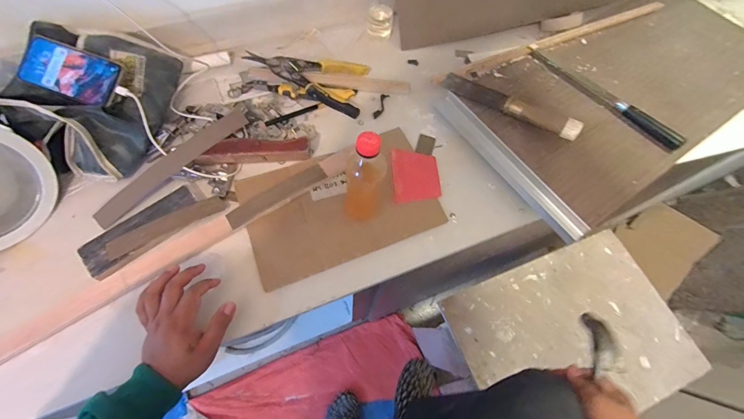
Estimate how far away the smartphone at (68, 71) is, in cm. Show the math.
Edge pixels: (23, 56), (115, 88)
Actual size across the view ≈ 15.4 cm
Apparent size = √((115 - 23)² + (88 - 56)²) = 97 px
Focal length ≈ 330 px
Depth = focal length × actual size / apparent size = 330 × 15.4 / 97 = 52.4 cm
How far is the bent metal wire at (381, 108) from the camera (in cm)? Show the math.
Edge pixels: (386, 94), (375, 119)
Actual size across the view ≈ 5.3 cm
Apparent size = √((386 - 375)² + (119 - 94)²) = 27 px
Depth = focal length × actual size / apparent size = 330 × 5.3 / 27 = 64.8 cm
